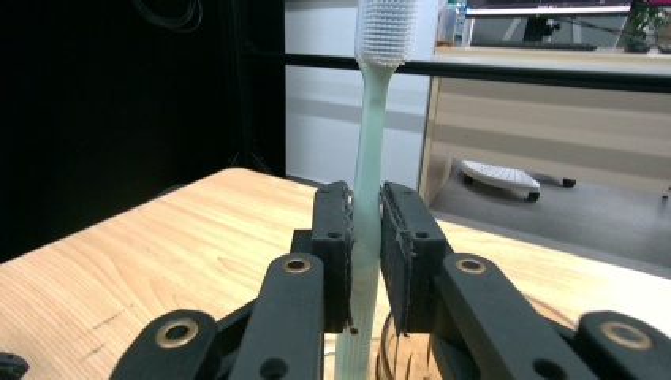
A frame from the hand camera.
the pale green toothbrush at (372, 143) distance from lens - 3.9 in
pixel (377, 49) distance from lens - 3.7 in
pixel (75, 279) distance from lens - 11.6 in
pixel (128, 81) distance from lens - 46.0 in
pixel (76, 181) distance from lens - 43.4 in
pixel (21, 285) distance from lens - 11.3 in
